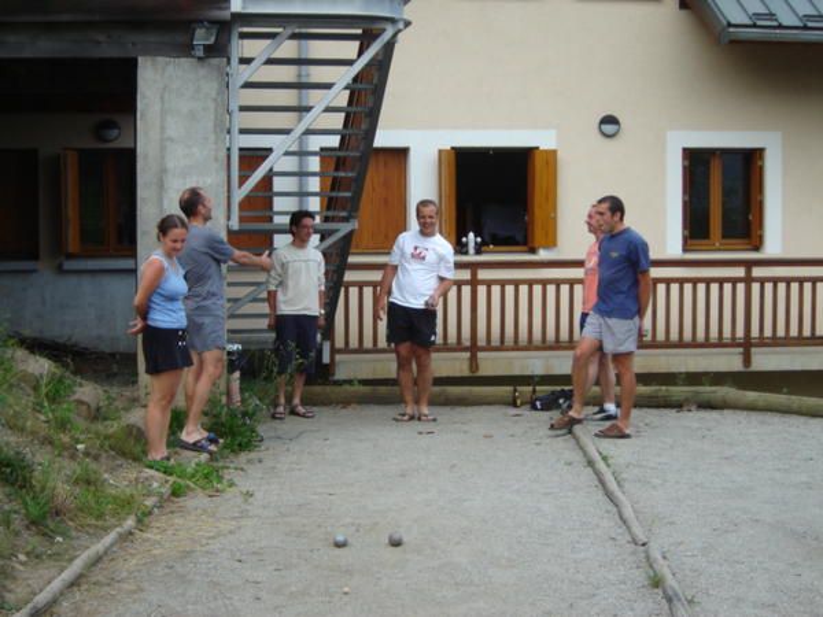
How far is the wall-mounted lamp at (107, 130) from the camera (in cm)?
1706.2
